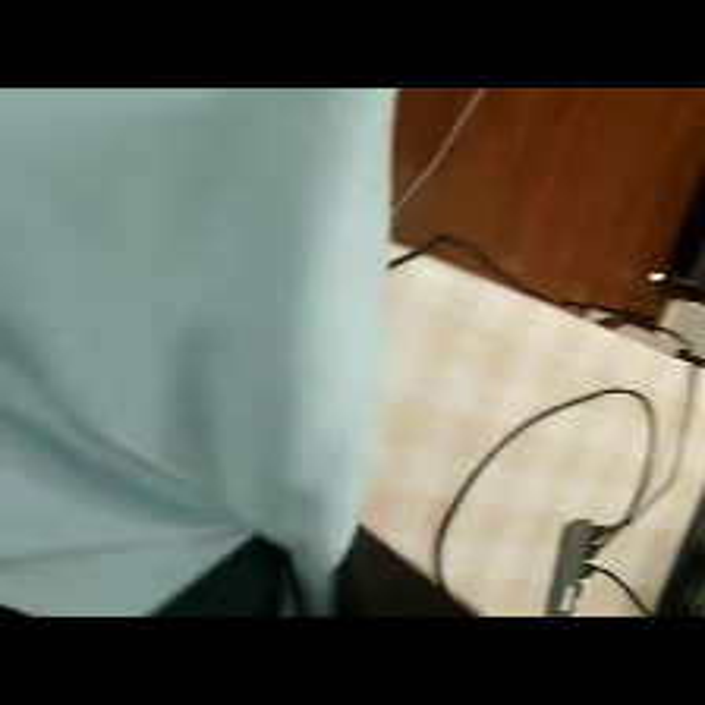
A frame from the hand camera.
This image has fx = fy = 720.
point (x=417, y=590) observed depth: 14.4 centimeters
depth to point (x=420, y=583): 14.7 centimeters
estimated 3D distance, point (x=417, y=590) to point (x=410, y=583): 0.2 centimeters
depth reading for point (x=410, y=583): 14.6 centimeters
